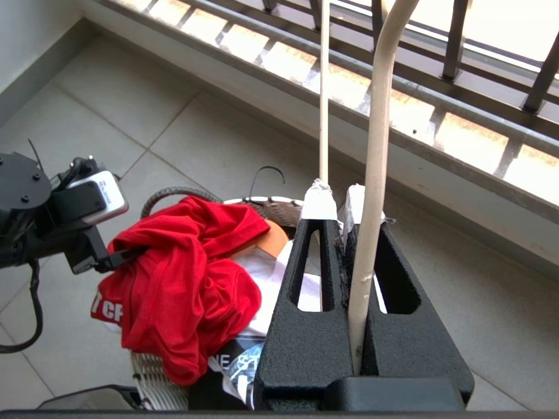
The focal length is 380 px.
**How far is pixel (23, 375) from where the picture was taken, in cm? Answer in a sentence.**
From the lens, pixel (23, 375) is about 100.0cm away.

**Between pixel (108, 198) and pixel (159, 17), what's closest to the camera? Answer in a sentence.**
Between pixel (108, 198) and pixel (159, 17), the lens is nearest to pixel (108, 198).

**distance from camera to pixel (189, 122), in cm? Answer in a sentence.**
The distance from the camera to pixel (189, 122) is 117.2cm.

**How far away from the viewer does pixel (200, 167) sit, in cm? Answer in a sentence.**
From where the picture was taken, pixel (200, 167) is about 109.1cm away.

